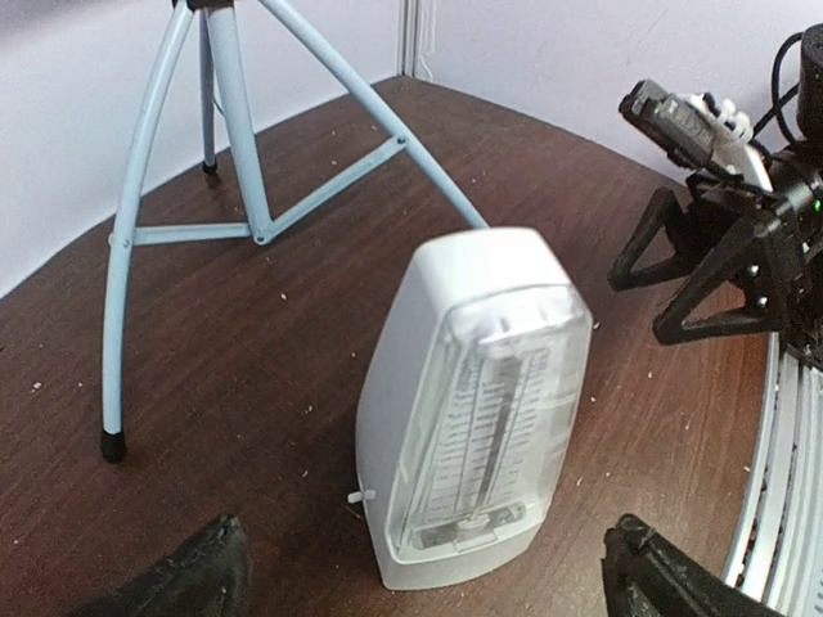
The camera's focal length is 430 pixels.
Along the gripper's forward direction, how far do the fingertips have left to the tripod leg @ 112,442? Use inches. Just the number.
4.7
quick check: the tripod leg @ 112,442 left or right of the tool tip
left
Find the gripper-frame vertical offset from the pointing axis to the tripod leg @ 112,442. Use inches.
3.5 down
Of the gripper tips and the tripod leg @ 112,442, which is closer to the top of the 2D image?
the tripod leg @ 112,442
